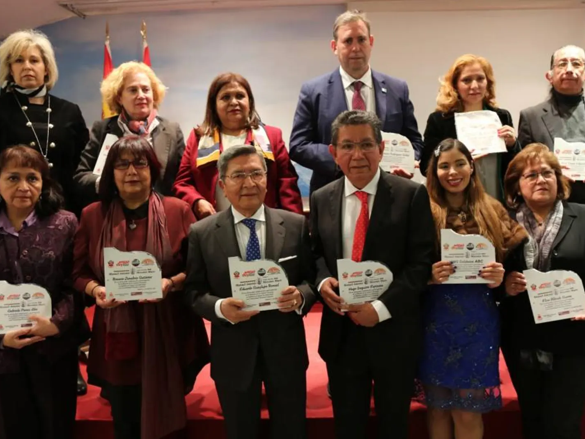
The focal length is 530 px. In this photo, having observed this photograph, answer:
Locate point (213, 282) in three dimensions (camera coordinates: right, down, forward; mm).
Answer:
(-338, 271, 2287)

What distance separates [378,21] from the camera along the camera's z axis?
573cm

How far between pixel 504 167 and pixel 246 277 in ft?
5.98

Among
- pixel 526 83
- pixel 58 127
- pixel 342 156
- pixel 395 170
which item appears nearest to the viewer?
pixel 342 156

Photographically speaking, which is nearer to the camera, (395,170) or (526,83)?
(395,170)

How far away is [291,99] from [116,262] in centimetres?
418

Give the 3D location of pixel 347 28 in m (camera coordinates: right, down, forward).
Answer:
(0.31, -1.05, 2.91)

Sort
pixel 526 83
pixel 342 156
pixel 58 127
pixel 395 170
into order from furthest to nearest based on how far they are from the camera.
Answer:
1. pixel 526 83
2. pixel 58 127
3. pixel 395 170
4. pixel 342 156

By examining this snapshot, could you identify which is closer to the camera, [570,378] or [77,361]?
[570,378]

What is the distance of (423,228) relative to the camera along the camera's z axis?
221cm

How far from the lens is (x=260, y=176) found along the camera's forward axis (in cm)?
229

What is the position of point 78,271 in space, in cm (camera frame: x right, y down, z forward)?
(-97, 24, 245)

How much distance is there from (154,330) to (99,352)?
0.29m

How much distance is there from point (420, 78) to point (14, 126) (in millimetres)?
4183

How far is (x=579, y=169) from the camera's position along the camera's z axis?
2806 millimetres

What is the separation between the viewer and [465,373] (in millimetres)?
2250

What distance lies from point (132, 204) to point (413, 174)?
1392 mm

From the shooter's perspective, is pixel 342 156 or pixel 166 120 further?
pixel 166 120

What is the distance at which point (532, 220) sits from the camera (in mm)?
2398

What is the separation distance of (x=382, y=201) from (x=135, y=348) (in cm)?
128

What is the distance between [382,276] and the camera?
215 cm

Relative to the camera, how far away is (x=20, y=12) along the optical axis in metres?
5.04

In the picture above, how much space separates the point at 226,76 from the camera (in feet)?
9.25
